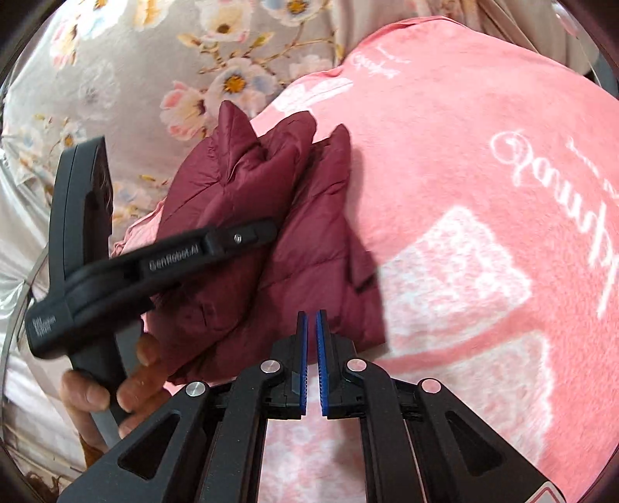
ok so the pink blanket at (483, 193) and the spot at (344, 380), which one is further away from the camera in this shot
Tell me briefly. Probably the pink blanket at (483, 193).
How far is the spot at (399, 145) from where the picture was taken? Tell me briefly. The camera is 229mm from the spot at (399, 145).
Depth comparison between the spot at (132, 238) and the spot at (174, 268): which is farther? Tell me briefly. The spot at (132, 238) is further.
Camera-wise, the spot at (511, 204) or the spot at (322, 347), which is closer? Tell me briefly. The spot at (322, 347) is closest.
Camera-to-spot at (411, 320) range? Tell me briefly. About 139mm from the camera.
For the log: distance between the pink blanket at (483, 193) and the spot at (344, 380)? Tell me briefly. Approximately 167mm.
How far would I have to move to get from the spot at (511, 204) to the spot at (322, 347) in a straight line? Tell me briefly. Just about 163mm.
